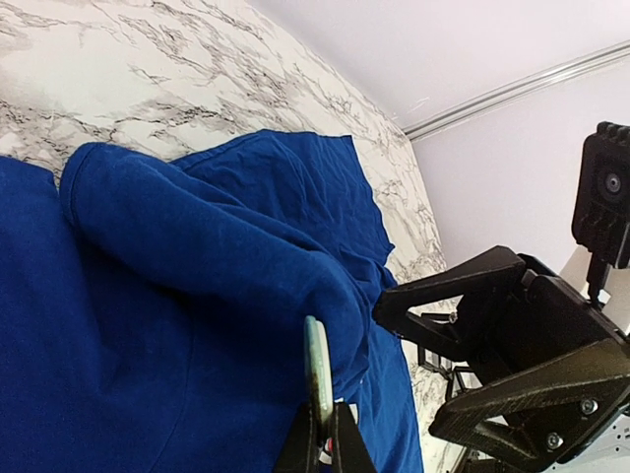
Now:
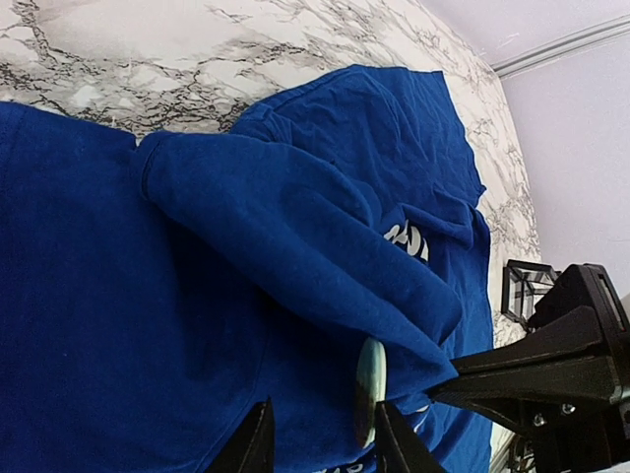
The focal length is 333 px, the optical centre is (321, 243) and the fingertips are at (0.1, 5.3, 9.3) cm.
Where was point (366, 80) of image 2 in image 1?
[274, 144]
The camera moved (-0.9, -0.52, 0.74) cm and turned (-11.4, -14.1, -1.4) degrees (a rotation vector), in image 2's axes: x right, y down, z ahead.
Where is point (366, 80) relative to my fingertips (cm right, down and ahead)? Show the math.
Same point in image 1: (274, 144)
Lens distortion: too large to triangulate
Estimated depth: about 25.7 cm
Right of the camera: about 3.8 cm
Down from the camera: about -13.8 cm
From the fingertips = (right, down, depth) - fingertips = (3.8, -13.8, 25.7) - (0.1, 5.3, 9.3) = (3.7, -19.1, 16.4) cm
Between the fingers? no
